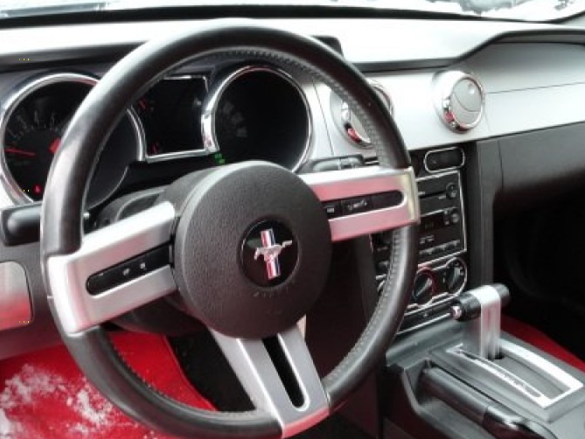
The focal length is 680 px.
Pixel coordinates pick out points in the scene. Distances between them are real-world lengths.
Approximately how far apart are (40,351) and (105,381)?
106cm

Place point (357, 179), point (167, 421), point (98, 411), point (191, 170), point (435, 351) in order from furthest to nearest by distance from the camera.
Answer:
point (98, 411)
point (435, 351)
point (191, 170)
point (357, 179)
point (167, 421)

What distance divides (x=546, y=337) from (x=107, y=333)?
74.0 inches

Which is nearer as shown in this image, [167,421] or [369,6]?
[167,421]

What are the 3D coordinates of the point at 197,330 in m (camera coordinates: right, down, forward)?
(-0.15, 0.17, 1.06)

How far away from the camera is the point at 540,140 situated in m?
1.75

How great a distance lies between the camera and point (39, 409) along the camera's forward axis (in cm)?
173

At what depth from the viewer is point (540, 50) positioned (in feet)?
5.99

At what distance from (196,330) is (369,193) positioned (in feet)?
1.12

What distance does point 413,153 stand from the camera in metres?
1.49

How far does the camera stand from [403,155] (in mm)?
1050

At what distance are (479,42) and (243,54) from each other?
85 cm

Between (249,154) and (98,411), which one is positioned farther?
(98,411)

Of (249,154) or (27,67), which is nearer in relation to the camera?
(27,67)

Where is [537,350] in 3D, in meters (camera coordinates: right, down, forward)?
(0.51, 0.27, 1.43)

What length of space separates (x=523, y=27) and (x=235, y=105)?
0.81 meters

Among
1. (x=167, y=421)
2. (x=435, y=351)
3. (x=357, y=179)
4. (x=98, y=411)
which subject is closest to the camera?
(x=167, y=421)

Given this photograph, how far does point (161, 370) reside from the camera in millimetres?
1906

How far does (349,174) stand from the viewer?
1.01 metres

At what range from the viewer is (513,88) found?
67.9 inches

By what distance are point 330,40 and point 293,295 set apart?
61cm

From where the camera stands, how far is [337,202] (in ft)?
3.27

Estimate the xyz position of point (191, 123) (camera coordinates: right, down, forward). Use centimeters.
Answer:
(-19, -18, 127)
